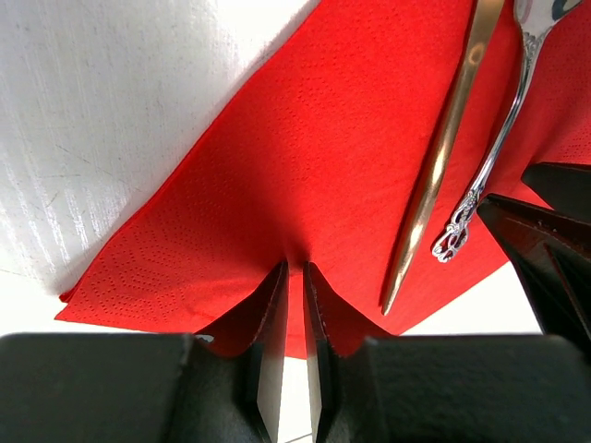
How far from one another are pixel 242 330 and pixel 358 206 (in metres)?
0.076

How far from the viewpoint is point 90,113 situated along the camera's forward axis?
0.277 ft

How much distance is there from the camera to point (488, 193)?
0.566 ft

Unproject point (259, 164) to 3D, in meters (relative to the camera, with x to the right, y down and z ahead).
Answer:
(-0.009, -0.017, 0.109)

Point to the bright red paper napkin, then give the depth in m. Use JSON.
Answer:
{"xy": [305, 157], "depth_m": 0.113}

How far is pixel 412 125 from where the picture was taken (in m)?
0.121

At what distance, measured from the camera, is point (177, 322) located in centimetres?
14.3

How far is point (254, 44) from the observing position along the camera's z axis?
0.283 ft

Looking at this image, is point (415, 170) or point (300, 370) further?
point (300, 370)

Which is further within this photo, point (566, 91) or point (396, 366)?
point (566, 91)

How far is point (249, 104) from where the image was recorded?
0.095 meters

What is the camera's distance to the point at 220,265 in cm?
13.3

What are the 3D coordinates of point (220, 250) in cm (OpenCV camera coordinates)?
(-2.4, 1.0, 12.7)

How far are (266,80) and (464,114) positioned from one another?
0.077 meters

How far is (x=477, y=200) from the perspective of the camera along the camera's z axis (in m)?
0.170

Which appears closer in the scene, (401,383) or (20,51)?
(401,383)
